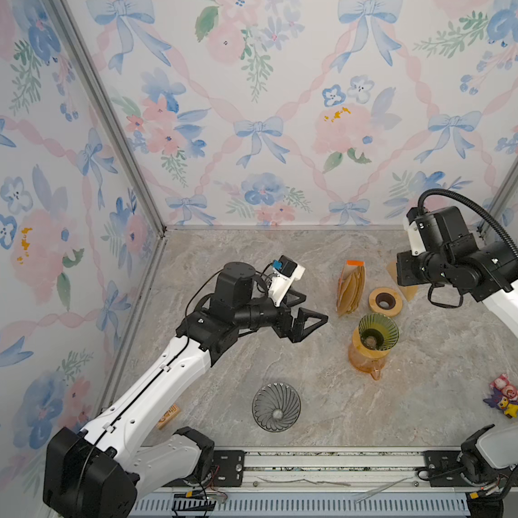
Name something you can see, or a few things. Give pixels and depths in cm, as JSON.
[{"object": "orange glass carafe", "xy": [375, 365], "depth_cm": 91.9}, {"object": "grey glass dripper", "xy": [275, 403], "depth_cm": 81.8}, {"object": "colourful small toy figures", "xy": [505, 396], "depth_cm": 83.8}]
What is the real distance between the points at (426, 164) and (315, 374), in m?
0.737
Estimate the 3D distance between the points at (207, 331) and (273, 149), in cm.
68.4
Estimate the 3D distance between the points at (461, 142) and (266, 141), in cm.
59.6
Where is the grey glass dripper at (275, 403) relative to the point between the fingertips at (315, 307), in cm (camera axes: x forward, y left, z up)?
9.3, 9.3, -24.3
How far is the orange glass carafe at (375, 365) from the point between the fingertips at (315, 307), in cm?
31.5
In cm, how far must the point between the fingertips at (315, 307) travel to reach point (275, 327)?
10.4
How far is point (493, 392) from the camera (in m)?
0.859
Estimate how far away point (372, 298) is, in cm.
102.6
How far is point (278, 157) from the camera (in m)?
1.076
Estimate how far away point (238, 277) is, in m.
0.571
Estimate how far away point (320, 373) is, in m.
0.900
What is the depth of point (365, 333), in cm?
87.0
